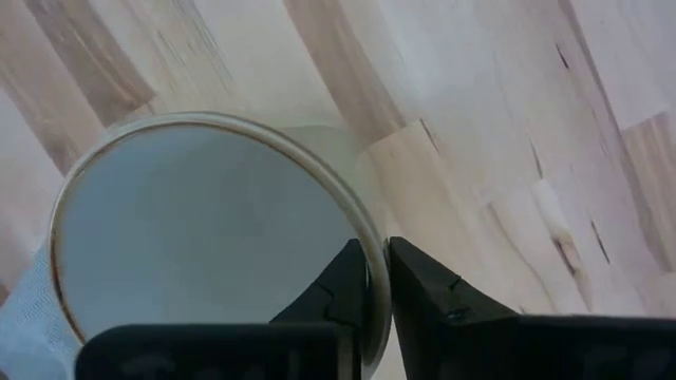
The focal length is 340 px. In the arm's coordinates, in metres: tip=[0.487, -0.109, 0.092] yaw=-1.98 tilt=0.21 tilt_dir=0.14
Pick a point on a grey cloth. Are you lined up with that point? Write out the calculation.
Grey cloth: pixel (38, 342)
Where the gripper would land: (375, 192)
Offset right in the picture ≈ -0.216 m
Offset up in the picture ≈ -0.100 m
Picture right, in the arm's axes = (cos(yaw), sin(yaw)) = (cos(-1.98), sin(-1.98)) = (-0.398, -0.917)
Picture up, in the arm's axes = (-sin(yaw), cos(yaw)) = (0.917, -0.398)
Move = offset right * picture right + offset up * picture up = -0.216 * (-0.398, -0.917) + (-0.100) * (0.917, -0.398) = (-0.006, 0.238) m
Target = tip + move = (0.487, -0.109) + (-0.006, 0.238) = (0.481, 0.129) m
Length of the move = sqrt((-0.006)^2 + 0.238^2) = 0.238 m
Lined up (within 0.02 m)? 0.238 >= 0.02, so no
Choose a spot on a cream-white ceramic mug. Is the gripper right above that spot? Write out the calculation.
Cream-white ceramic mug: pixel (207, 215)
Where the gripper would land: (375, 192)
Offset right in the picture ≈ -0.054 m
Offset up in the picture ≈ 0.009 m, ignoring height (the point only appears below the landing spot because of the viewpoint)
Picture right, in the arm's axes = (cos(yaw), sin(yaw)) = (cos(-1.98), sin(-1.98)) = (-0.398, -0.917)
Picture up, in the arm's axes = (-sin(yaw), cos(yaw)) = (0.917, -0.398)
Move = offset right * picture right + offset up * picture up = -0.054 * (-0.398, -0.917) + 0.009 * (0.917, -0.398) = (0.030, 0.046) m
Target = tip + move = (0.487, -0.109) + (0.030, 0.046) = (0.517, -0.063) m
Length of the move = sqrt(0.030^2 + 0.046^2) = 0.055 m
Lined up (within 0.02 m)? 0.055 >= 0.02, so no
